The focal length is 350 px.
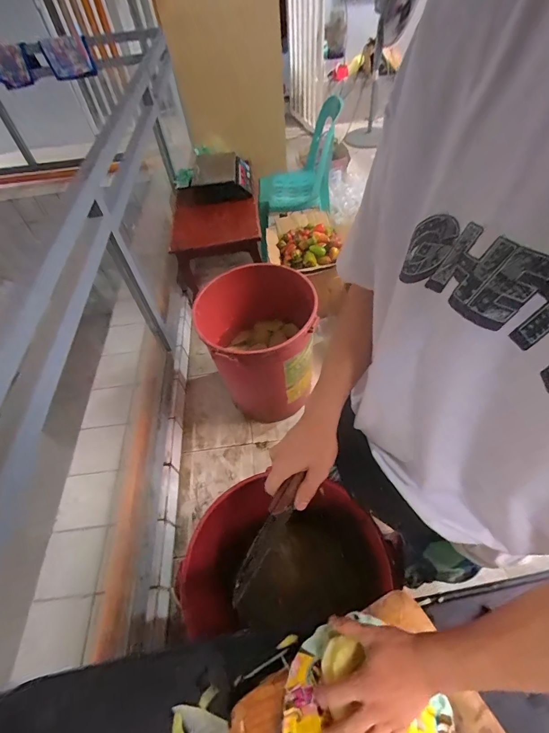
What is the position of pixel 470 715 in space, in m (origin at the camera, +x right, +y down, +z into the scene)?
(0.238, 0.423, 0.423)

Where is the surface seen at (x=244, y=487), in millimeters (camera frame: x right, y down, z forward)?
(-73, 293, 844)

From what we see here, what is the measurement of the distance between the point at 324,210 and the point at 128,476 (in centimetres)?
167.1

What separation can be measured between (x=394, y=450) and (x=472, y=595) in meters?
0.300

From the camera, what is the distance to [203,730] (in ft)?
1.490

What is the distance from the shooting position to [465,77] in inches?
8.44

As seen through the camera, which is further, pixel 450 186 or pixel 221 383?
pixel 221 383

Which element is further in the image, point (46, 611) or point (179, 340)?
point (179, 340)

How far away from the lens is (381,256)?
0.355 meters

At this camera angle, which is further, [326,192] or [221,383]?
[326,192]

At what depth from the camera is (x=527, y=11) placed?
0.180m

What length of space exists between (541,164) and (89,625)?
56.08 inches

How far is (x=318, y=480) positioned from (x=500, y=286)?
30.7 cm

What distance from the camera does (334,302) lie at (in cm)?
170.1

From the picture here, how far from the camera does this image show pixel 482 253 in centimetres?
22.7

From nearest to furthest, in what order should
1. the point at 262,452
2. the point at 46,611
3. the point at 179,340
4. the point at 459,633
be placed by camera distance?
the point at 459,633 < the point at 46,611 < the point at 262,452 < the point at 179,340

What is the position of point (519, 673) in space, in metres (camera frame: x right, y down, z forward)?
(0.228, 0.286, 0.326)

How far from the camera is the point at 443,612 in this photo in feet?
1.657

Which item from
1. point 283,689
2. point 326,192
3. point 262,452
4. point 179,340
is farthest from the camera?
point 326,192

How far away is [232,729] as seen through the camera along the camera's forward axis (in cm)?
43.4

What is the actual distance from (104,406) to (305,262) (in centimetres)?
111.9

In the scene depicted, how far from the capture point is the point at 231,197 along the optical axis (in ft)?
5.836

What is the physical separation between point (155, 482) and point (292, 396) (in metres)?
0.612
